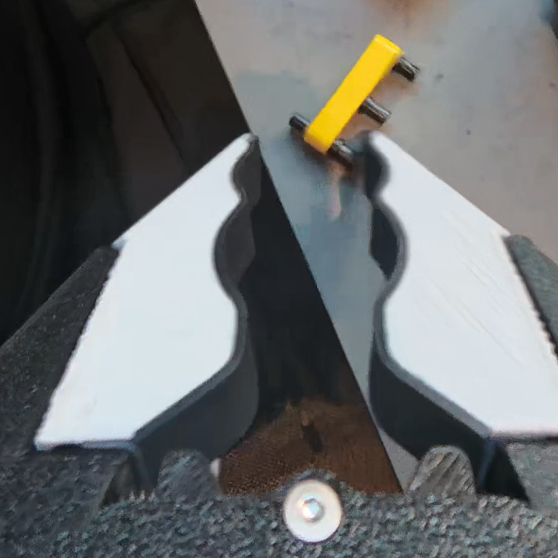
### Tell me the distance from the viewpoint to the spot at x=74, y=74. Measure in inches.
8.6 in

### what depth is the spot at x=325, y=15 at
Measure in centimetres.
14.4 cm

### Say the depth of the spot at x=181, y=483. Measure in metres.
0.063 m

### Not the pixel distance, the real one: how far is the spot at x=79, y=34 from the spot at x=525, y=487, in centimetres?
24.9 cm

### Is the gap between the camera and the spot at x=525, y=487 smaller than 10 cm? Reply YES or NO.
YES

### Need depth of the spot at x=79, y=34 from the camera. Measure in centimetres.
22.6 cm

